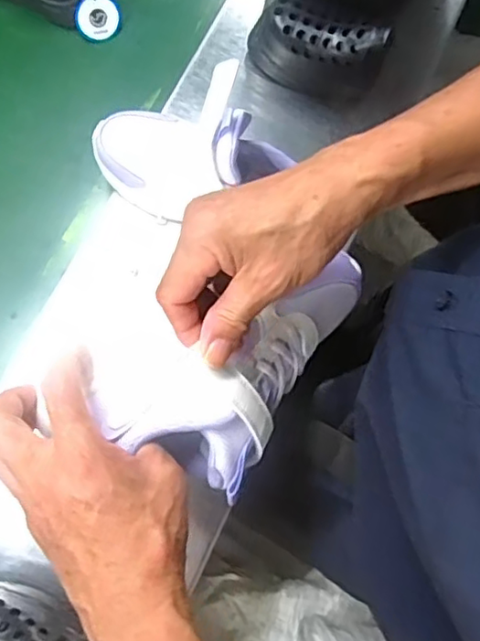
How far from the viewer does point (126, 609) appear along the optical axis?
305 mm

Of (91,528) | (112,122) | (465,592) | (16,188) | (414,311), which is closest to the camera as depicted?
(465,592)

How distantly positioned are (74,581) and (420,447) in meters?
0.19

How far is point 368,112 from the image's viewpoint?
640mm

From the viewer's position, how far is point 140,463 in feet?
1.13

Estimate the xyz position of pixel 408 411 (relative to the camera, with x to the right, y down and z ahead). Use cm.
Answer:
(9.3, 5.0, 36.0)

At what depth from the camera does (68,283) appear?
60.1cm

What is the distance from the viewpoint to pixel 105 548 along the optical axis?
0.31 m

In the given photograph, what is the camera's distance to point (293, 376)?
42.4 centimetres

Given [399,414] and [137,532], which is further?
[399,414]

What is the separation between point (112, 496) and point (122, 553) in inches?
1.07

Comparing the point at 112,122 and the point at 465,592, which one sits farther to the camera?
the point at 112,122

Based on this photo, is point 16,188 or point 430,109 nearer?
point 430,109

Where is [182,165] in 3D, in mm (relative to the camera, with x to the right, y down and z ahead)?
(-55, -149, 572)

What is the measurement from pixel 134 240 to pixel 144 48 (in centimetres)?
23.5

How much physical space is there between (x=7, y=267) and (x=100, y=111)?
0.645ft

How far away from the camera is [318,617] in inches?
31.42

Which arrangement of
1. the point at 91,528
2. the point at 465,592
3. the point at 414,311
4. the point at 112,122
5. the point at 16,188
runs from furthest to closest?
1. the point at 16,188
2. the point at 112,122
3. the point at 414,311
4. the point at 91,528
5. the point at 465,592

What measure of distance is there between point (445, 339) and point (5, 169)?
1.599 ft

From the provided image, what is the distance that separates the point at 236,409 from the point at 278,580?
1.649 ft

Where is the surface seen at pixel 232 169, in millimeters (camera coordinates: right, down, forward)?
(-6, -122, 483)

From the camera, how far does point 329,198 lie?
0.32 meters

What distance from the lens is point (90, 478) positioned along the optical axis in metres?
0.32
